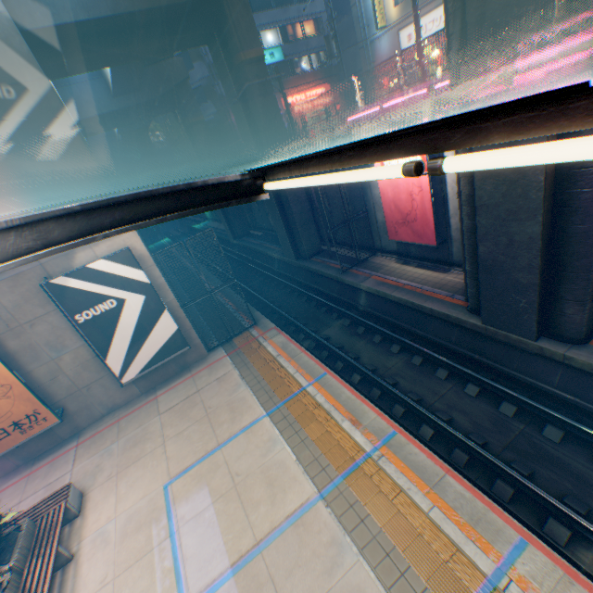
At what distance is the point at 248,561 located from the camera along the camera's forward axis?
5930 millimetres

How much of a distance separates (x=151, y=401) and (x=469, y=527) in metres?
10.7

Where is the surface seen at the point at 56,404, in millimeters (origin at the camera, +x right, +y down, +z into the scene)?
(-8743, 3925, 10781)

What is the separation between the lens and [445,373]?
9656mm

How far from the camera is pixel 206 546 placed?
253 inches

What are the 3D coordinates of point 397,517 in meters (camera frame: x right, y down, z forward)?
(1.96, 4.31, 5.79)

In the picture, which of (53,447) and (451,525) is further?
(53,447)

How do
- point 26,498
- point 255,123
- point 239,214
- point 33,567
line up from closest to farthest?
point 33,567, point 26,498, point 255,123, point 239,214

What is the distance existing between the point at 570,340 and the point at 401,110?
9.72 meters

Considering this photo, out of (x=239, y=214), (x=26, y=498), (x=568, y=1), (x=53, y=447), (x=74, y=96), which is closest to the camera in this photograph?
(x=568, y=1)

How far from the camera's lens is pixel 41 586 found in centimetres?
621

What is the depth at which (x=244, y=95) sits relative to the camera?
51.6ft

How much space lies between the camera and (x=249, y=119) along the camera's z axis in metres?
16.2

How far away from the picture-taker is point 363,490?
6.39m

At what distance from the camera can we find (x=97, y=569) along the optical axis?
266 inches

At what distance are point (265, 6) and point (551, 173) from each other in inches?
1495

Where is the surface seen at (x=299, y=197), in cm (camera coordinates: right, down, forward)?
(20, -598, 1797)

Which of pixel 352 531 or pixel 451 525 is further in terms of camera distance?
pixel 352 531

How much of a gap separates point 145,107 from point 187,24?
13.8 meters

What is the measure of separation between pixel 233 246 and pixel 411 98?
24089mm

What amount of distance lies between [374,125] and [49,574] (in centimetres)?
1672

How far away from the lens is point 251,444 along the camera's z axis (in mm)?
8328

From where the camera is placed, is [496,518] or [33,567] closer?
[496,518]
